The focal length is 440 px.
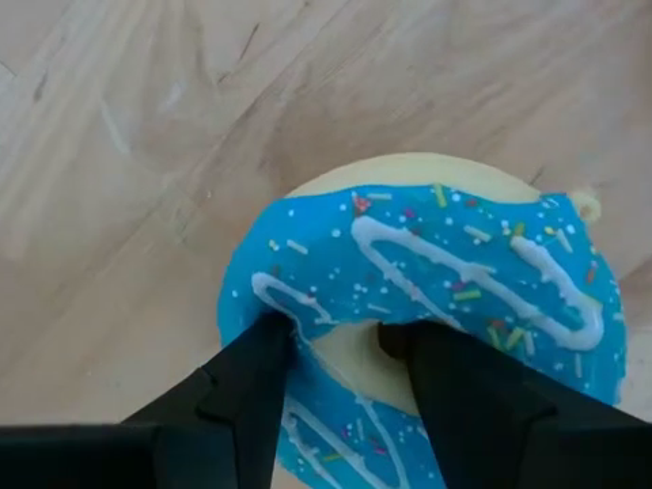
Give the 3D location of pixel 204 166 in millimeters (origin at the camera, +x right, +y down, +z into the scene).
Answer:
(-30, -19, 106)

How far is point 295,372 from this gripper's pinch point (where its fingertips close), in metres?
0.020

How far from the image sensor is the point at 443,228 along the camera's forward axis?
0.266 ft

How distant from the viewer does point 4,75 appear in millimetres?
101

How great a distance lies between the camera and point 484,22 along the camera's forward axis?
0.317 feet

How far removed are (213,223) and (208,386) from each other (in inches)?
2.01

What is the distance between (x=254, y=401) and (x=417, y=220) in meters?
0.042

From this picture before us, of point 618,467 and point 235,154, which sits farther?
point 235,154

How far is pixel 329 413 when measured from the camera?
0.096m

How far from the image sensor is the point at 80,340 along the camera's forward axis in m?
0.119

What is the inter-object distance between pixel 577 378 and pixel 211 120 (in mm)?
95

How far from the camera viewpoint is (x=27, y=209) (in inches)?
4.32

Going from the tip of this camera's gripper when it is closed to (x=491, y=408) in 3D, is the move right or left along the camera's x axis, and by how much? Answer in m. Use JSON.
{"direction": "right", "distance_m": 0.021}

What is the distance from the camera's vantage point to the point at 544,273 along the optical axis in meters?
0.081

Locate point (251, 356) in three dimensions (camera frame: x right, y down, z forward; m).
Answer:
(-0.014, 0.020, 0.079)

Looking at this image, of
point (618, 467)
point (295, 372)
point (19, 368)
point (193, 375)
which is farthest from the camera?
point (19, 368)

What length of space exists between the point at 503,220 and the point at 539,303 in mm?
17

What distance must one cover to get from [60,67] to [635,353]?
157 millimetres

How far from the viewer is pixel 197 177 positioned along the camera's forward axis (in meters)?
0.106

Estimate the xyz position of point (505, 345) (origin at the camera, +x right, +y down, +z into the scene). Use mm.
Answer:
(35, 20, 87)

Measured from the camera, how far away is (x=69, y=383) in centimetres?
12.2

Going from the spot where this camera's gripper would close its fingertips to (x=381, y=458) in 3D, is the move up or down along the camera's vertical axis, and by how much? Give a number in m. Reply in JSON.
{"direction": "down", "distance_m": 0.027}

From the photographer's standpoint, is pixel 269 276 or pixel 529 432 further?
pixel 269 276

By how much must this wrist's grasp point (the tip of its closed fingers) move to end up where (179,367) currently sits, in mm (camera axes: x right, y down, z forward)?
(-45, 14, 11)

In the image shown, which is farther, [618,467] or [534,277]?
[534,277]

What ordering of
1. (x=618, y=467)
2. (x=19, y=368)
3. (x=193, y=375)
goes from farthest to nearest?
(x=19, y=368) → (x=193, y=375) → (x=618, y=467)
